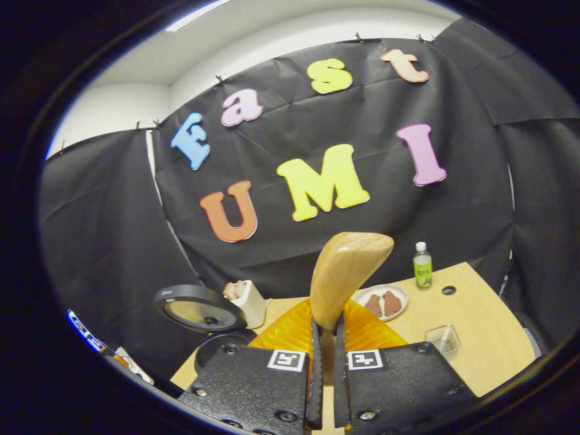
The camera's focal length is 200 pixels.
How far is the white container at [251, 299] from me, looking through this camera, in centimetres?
The depth is 68.1 centimetres.
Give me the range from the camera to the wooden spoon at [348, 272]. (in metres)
The camera is 0.081 metres from the wooden spoon at [348, 272].
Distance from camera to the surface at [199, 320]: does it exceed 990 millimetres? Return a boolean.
false
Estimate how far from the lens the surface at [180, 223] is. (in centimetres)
94.5 centimetres from the camera.
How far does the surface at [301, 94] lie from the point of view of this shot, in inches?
29.4 inches, roughly.
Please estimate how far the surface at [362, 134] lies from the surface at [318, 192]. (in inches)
That's roughly 13.5 inches.
